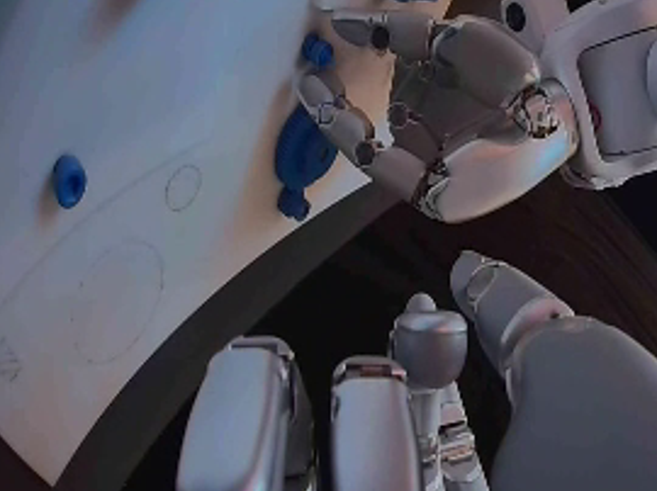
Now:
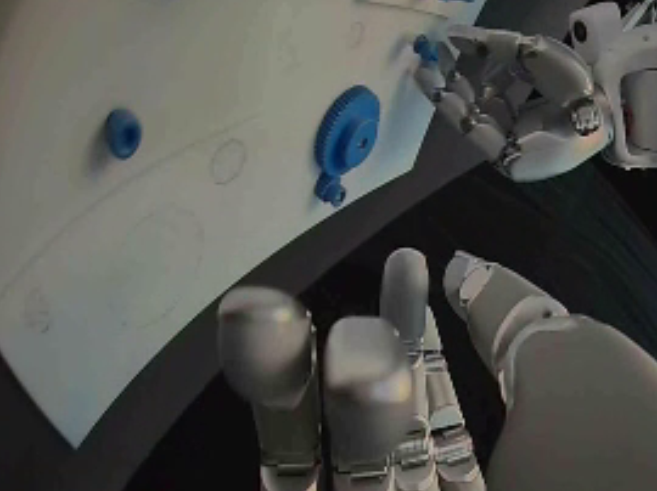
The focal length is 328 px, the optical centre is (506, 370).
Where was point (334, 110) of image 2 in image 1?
[292, 123]
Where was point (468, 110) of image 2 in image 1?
moved
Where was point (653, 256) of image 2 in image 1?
[637, 248]
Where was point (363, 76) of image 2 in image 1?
hidden
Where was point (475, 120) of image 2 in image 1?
moved
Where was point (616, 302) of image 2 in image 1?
[600, 296]
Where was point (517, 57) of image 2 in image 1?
moved
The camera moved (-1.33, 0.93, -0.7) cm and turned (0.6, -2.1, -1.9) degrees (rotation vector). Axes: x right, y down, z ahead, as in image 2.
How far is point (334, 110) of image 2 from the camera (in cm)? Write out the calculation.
Same point in image 1: (292, 123)
Lens distortion: too large to triangulate
Depth ≈ 17.8 cm
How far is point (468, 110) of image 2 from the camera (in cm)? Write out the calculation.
Same point in image 1: it moved, so can't triangulate
Depth ≈ 23.1 cm
